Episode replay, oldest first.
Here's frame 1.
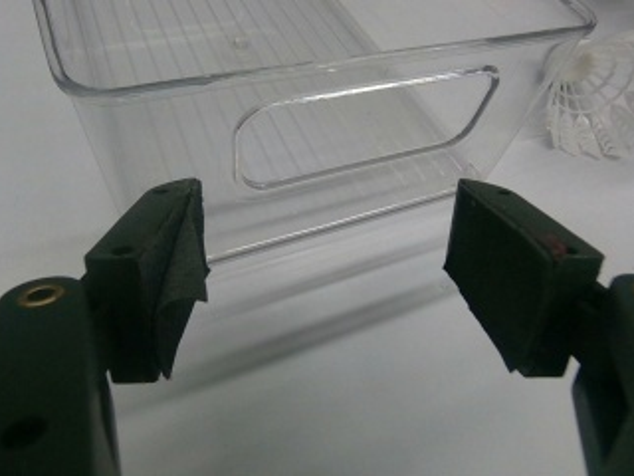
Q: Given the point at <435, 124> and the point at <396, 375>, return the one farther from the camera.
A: The point at <435, 124>
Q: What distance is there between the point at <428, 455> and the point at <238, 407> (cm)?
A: 6.1 centimetres
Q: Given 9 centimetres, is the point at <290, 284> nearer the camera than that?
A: No
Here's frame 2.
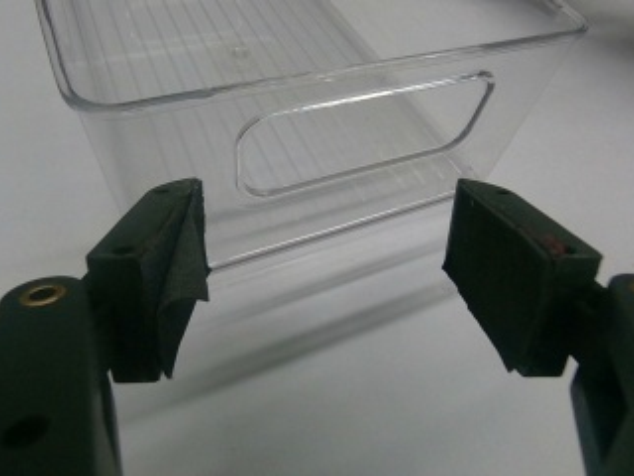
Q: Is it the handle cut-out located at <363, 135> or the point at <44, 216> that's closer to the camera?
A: The point at <44, 216>
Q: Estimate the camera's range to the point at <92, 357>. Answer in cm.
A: 6.1 centimetres
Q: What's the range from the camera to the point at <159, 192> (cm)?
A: 10.4 centimetres
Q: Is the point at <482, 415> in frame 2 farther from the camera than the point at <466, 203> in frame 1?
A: Yes
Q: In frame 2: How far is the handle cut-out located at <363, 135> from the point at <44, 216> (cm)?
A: 14.5 centimetres
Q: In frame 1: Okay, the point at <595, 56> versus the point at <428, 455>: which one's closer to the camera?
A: The point at <428, 455>
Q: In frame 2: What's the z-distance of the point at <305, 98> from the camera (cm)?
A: 10.9 centimetres
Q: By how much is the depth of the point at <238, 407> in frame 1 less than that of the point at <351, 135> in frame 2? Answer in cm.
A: 8.1 centimetres
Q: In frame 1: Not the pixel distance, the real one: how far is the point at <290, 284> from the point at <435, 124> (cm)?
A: 12.2 centimetres
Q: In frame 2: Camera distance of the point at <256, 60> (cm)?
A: 24.0 centimetres
